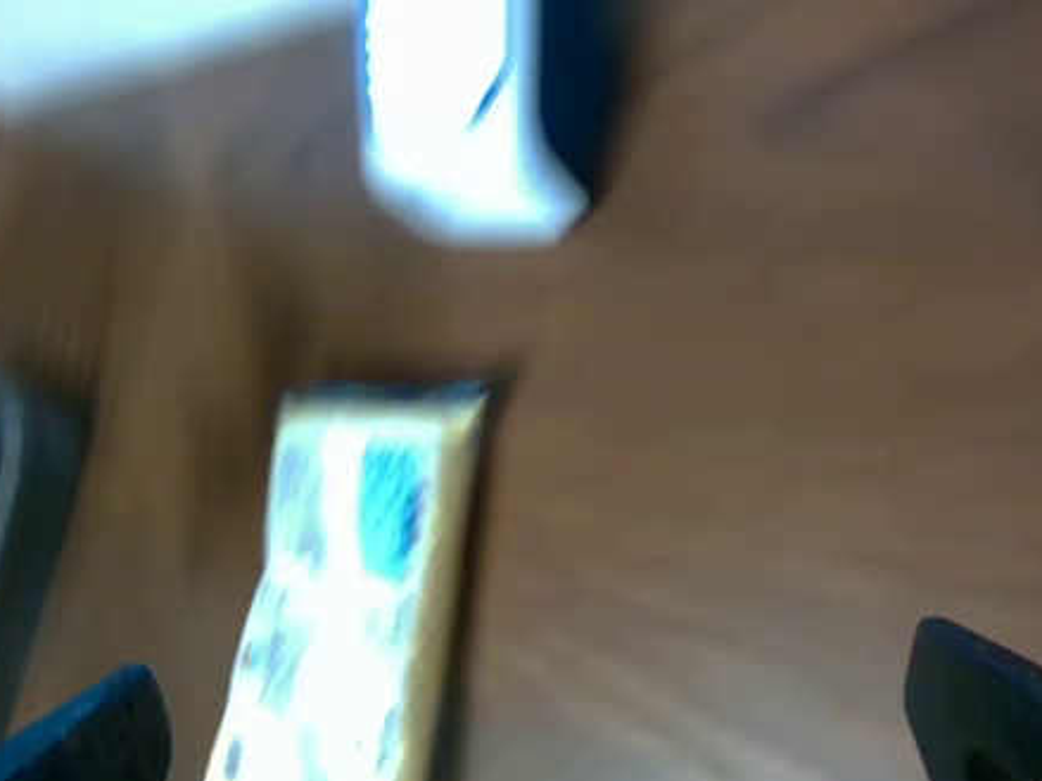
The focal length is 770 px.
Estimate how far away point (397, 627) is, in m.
0.320
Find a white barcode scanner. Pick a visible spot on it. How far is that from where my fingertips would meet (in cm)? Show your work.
Where the fingertips would meet: at (508, 706), depth ≈ 9.5 cm
White barcode scanner: at (487, 72), depth ≈ 28.7 cm
Forward = object depth - fingertip depth = 28.7 - 9.5 = 19.2 cm
Right of the fingertips ≈ -0.8 cm
Down from the fingertips ≈ -16.6 cm
Straight-line distance = √(forward² + right² + down²) = √(19.2² + (-0.8)² + (-16.6)²) = 25.4 cm
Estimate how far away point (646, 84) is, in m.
0.330
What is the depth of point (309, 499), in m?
0.370
